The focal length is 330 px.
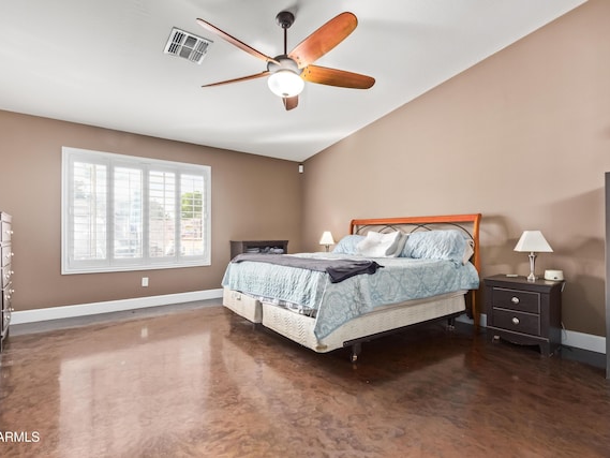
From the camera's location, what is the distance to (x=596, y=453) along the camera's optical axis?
1628 millimetres

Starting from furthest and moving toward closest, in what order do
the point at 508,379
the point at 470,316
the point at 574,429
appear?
the point at 470,316, the point at 508,379, the point at 574,429

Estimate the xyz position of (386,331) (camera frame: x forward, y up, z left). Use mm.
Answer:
(3006, -947, -750)

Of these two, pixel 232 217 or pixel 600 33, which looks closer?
pixel 600 33

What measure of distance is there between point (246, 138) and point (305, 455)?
455cm

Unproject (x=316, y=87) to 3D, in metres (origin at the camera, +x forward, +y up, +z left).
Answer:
(3.91, 1.69, -0.14)

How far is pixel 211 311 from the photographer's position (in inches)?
182

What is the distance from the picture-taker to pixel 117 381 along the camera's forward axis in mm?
2475

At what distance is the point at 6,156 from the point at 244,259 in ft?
10.3

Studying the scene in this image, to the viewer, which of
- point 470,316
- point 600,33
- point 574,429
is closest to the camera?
point 574,429

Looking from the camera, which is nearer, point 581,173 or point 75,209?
point 581,173

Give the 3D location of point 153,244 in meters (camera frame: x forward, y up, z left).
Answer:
(5.00, -0.23, 2.31)

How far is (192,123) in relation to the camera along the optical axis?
4.57 metres

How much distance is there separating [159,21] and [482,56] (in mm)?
3418

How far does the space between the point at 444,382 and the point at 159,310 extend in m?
3.86

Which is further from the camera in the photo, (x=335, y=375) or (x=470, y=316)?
(x=470, y=316)

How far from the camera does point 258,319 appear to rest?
11.5 ft

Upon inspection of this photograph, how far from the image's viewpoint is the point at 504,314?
3202 millimetres

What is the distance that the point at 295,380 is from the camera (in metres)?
2.48

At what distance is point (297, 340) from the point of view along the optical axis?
2844 millimetres

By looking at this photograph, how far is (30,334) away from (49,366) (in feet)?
4.08

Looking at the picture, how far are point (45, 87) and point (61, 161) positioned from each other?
1.14 meters

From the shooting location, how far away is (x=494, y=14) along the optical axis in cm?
309
